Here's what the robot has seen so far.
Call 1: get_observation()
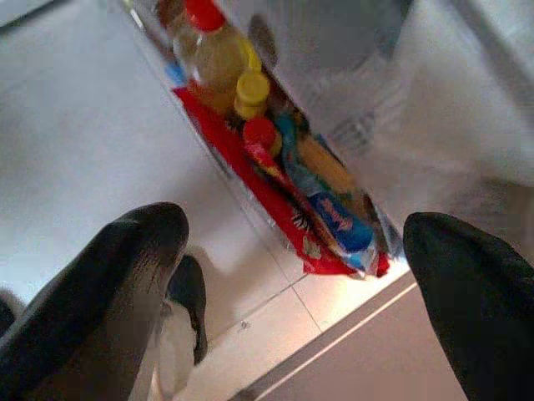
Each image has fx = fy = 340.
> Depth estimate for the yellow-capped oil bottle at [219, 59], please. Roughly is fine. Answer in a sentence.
Its depth is about 34cm.
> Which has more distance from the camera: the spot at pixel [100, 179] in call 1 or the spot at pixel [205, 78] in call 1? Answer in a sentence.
The spot at pixel [100, 179] in call 1 is further.
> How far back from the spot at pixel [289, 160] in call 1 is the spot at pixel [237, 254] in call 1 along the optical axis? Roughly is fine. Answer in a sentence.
Depth difference is 28cm.
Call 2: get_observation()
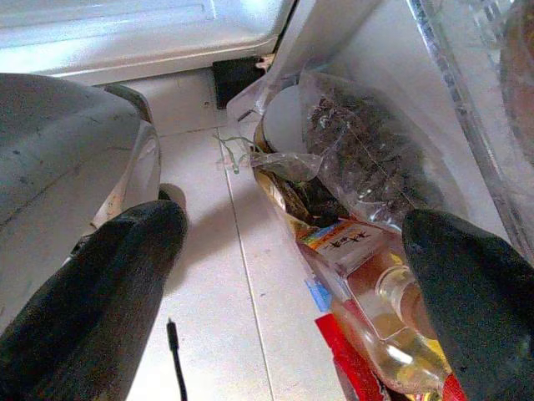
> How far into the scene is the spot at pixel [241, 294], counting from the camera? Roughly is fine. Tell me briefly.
Maybe 56cm.
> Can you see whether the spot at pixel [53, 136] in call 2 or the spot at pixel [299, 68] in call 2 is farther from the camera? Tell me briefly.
Looks like the spot at pixel [299, 68] in call 2.
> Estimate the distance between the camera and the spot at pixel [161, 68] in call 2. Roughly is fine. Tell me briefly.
Approximately 52cm.
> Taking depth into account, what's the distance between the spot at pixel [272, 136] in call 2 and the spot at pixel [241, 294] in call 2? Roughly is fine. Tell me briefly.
approx 32cm
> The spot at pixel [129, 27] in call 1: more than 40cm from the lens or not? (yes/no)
Yes
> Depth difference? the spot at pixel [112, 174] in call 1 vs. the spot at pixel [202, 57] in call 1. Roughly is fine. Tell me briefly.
29cm.
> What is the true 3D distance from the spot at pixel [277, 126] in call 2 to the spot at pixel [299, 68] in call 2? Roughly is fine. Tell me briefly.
approx 12cm
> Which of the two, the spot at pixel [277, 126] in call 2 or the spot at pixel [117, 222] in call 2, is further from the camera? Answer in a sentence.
The spot at pixel [277, 126] in call 2 is the more distant one.
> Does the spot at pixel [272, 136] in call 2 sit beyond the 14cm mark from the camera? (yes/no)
Yes
